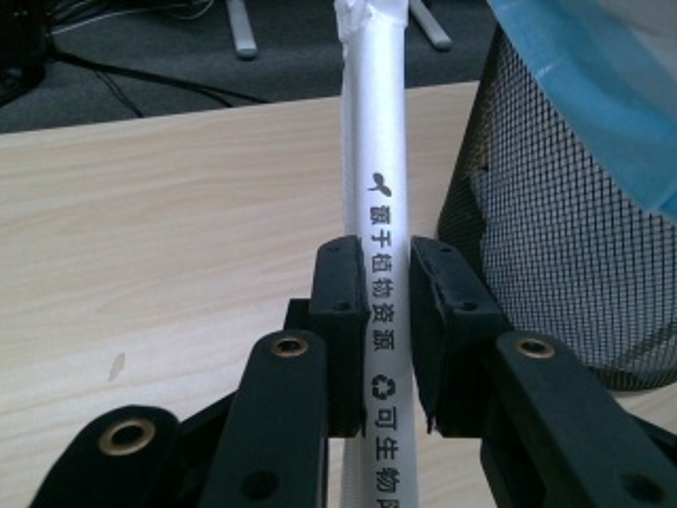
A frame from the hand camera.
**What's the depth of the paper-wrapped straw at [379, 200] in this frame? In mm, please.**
~107 mm.

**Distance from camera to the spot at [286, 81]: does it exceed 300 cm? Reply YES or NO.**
NO.

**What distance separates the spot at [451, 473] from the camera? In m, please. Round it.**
~0.24 m.

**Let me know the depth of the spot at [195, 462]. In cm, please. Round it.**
~7 cm.

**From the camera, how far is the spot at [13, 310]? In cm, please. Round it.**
~27 cm.

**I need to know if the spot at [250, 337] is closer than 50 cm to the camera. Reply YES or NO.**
YES.

